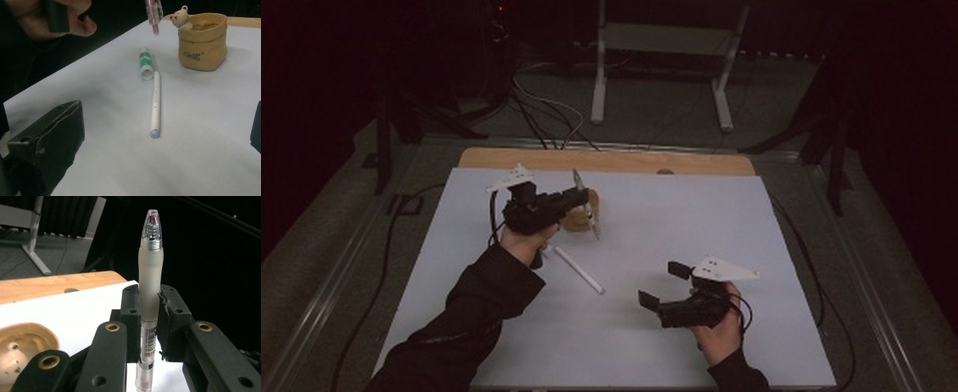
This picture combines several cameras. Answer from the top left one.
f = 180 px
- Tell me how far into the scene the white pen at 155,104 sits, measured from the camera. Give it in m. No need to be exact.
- 0.27m
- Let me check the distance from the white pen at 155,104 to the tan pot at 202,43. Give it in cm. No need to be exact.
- 12cm
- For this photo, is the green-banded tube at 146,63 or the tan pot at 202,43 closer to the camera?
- The tan pot
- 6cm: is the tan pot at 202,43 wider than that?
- Yes
